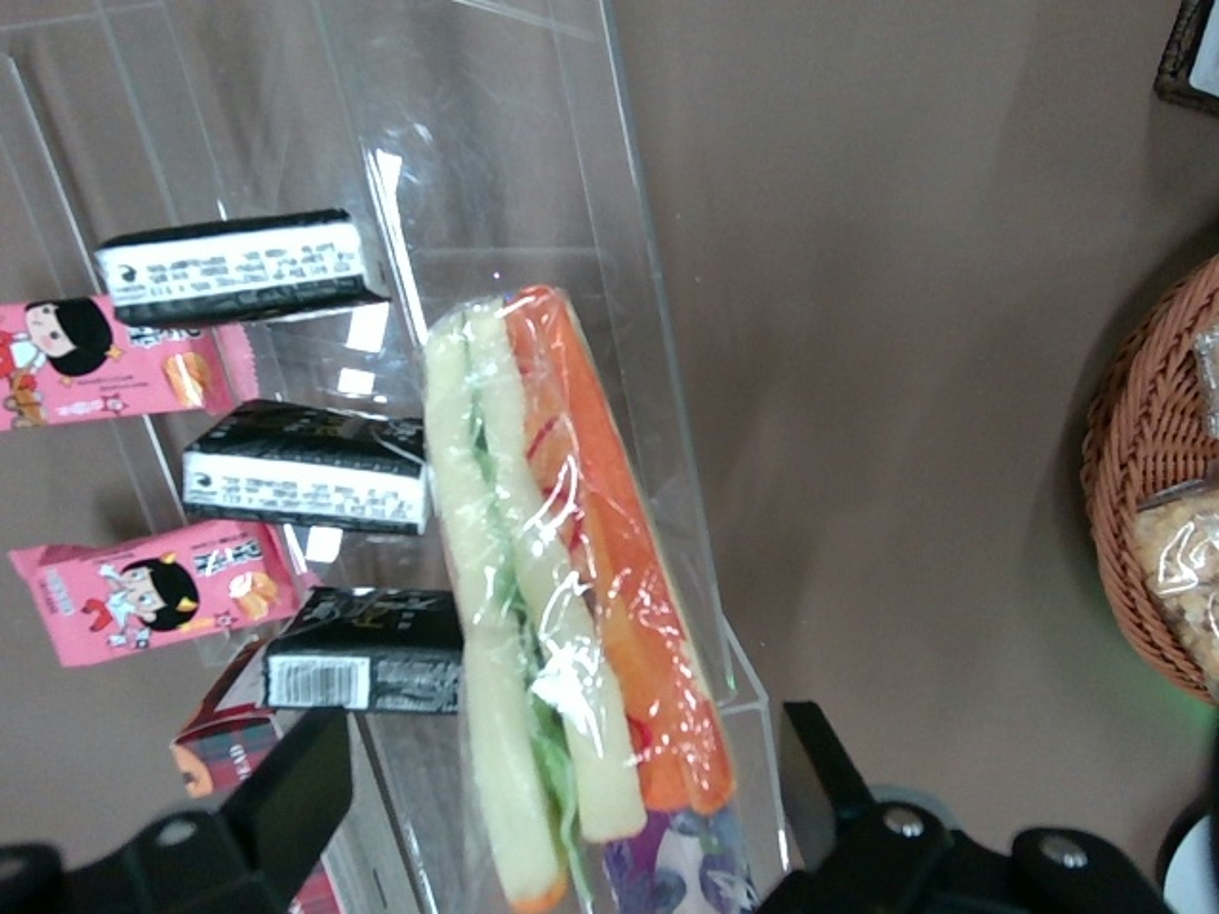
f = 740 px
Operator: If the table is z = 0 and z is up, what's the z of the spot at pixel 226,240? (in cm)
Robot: 14.2 centimeters.
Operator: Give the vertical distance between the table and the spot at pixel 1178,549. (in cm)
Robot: 5.0 centimeters.
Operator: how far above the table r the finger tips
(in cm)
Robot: 23.2 centimeters.
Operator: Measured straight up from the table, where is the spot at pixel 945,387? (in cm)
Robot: 0.0 centimeters.
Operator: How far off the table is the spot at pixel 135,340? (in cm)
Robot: 6.5 centimeters.
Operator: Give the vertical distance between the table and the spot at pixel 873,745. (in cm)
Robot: 0.0 centimeters.
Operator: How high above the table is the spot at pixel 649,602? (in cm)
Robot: 22.1 centimeters.
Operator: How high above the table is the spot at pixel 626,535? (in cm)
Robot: 21.0 centimeters.
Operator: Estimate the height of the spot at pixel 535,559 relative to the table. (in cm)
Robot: 21.2 centimeters.
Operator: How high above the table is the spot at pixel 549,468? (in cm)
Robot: 19.7 centimeters.
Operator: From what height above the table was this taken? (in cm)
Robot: 37.0 centimeters.
